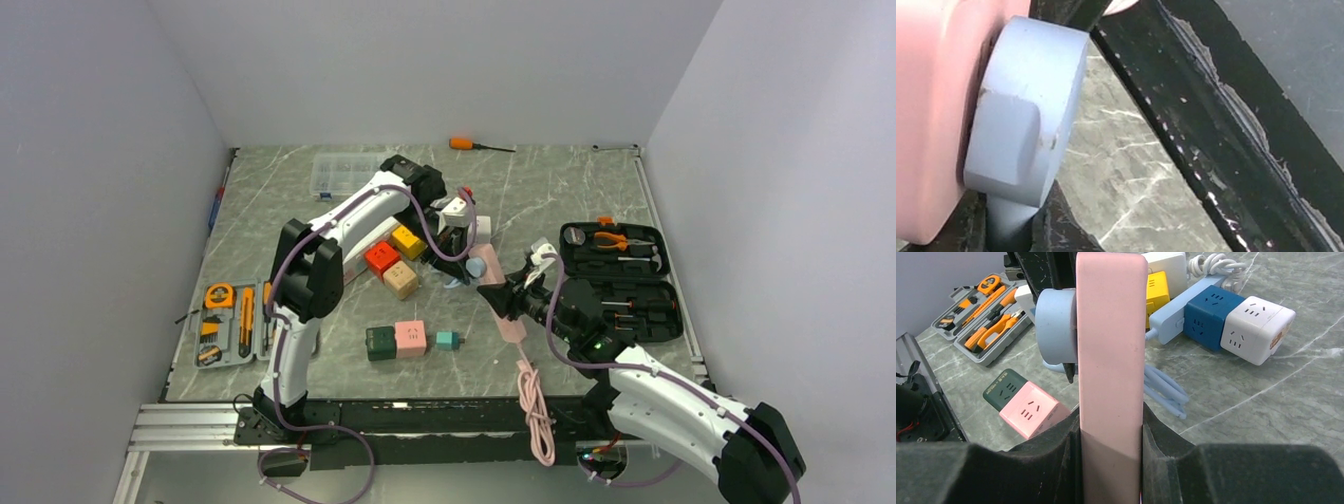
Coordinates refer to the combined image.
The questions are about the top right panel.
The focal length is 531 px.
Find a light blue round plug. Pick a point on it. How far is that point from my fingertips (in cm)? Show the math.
Where the fingertips would meet: at (1021, 187), depth ≈ 14.9 cm
Light blue round plug: at (1027, 104), depth ≈ 8.9 cm
Ahead = object depth − fingertip depth = 8.9 − 14.9 = -6.0 cm
Right of the fingertips ≈ 0.4 cm
Down from the fingertips ≈ -2.1 cm
Distance = √(ahead² + right² + down²) = √((-6.0)² + 0.4² + (-2.1)²) = 6.4 cm
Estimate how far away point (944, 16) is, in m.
0.07
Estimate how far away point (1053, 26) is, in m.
0.10
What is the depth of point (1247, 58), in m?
0.43
